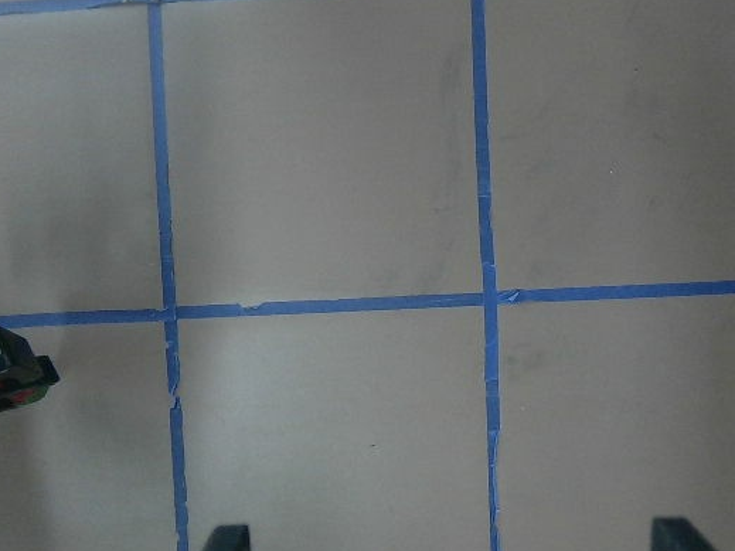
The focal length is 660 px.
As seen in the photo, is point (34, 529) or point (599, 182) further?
point (34, 529)

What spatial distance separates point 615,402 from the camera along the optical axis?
19.07 inches

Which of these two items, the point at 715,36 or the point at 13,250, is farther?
the point at 13,250

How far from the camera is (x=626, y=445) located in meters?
0.484

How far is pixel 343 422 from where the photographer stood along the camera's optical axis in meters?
0.500

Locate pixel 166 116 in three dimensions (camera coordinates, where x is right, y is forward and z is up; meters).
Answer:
(-0.150, 0.505, 0.119)

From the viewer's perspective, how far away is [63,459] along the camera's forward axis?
0.516 metres

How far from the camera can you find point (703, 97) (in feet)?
1.558

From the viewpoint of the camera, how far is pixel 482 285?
0.490 meters

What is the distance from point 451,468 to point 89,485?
281mm

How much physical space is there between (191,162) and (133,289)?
0.350 feet

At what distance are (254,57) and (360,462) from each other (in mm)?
315

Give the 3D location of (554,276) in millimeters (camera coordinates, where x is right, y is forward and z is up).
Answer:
(140, 486, -1)

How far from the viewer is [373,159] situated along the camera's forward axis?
1.621ft

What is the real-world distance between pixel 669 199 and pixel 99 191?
42.6 cm

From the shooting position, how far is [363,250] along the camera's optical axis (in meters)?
0.496

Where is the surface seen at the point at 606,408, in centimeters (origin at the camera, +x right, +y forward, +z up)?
(18.0, 48.5, -10.0)

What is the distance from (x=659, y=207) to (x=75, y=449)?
0.480m

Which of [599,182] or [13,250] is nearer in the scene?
[599,182]

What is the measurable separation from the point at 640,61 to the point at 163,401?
43.8 centimetres

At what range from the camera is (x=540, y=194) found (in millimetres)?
485
